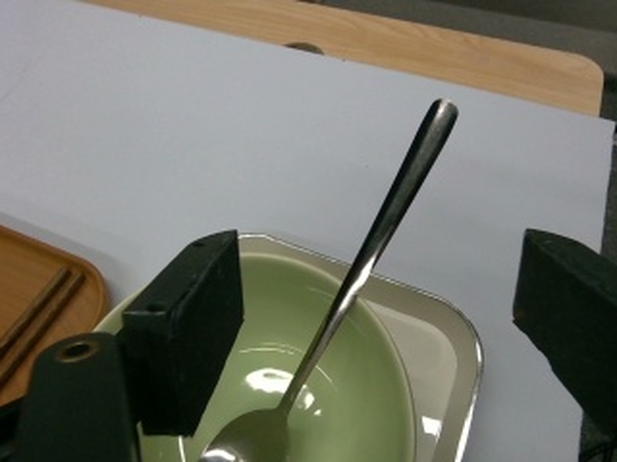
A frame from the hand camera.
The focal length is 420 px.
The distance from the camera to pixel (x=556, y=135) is 26.3 centimetres.
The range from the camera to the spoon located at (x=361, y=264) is 14.3 centimetres.
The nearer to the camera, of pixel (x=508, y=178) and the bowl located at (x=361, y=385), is the bowl located at (x=361, y=385).
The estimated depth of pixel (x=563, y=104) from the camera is 30.6 centimetres.
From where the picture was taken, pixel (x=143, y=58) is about 35.6 centimetres away.
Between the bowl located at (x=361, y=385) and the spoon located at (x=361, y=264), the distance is 5.4 centimetres.
